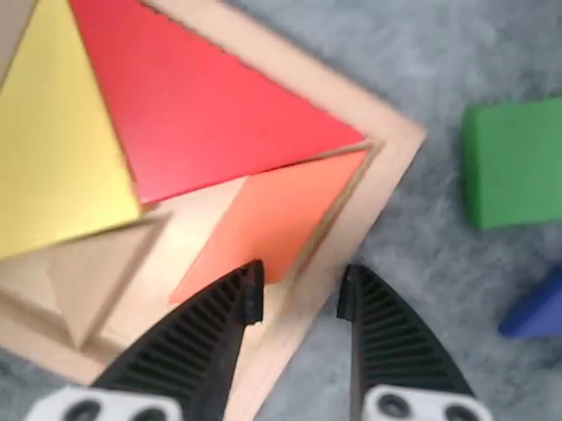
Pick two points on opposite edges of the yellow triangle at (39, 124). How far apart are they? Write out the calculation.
True size ≈ 5.3 cm
Edges: (18, 47), (71, 237)
Apparent size = √((71 - 18)² + (237 - 47)²) = 197 px
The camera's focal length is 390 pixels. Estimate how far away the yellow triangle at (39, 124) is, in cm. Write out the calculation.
Depth = focal length × true size / apparent size = 390 × 5.3 / 197 = 10.5 cm
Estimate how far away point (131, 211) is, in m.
0.11
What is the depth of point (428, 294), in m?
0.13
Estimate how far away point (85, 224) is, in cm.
11.4
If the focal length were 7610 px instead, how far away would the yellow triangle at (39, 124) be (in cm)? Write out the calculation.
Depth = focal length × true size / apparent size = 7610 × 5.3 / 197 = 204.7 cm
